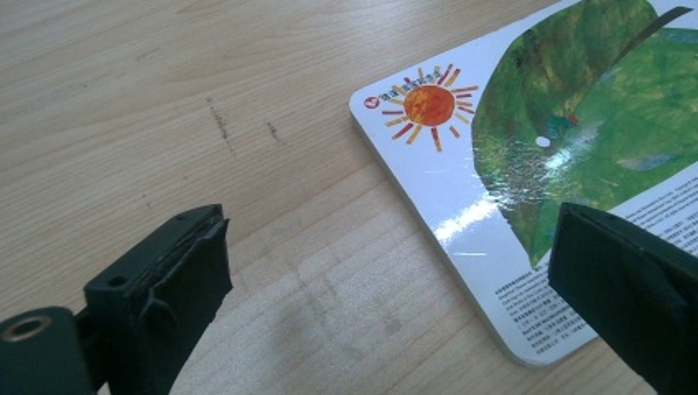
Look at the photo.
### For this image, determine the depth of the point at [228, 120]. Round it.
About 7 inches.

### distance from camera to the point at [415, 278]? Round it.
Roughly 5 inches.

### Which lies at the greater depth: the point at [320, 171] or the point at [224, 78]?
The farther one is the point at [224, 78].

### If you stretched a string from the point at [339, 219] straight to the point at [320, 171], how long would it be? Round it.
~1 inch

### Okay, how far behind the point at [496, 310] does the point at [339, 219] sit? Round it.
The point at [339, 219] sits 1 inch further back.

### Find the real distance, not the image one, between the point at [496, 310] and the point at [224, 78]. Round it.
Looks like 7 inches.

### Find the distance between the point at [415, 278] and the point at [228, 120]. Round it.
Roughly 5 inches in a straight line.

